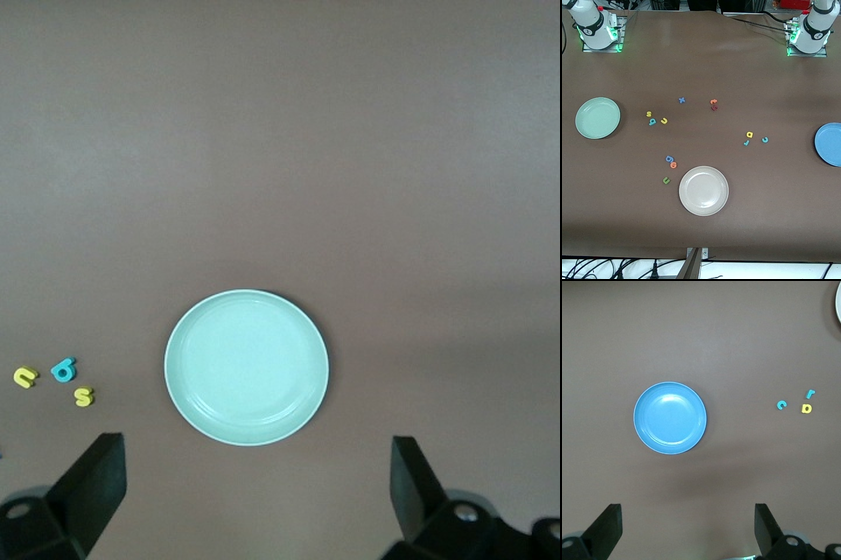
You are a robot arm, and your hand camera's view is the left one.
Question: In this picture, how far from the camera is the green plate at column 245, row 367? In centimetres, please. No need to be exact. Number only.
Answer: 57

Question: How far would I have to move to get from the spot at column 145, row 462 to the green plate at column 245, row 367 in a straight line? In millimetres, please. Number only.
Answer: 195

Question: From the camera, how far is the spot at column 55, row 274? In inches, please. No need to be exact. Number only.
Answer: 22

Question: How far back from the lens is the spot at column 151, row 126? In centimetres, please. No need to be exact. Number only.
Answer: 53

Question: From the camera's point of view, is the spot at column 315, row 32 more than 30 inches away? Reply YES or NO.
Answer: NO

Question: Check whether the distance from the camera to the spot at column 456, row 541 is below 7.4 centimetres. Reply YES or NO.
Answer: NO

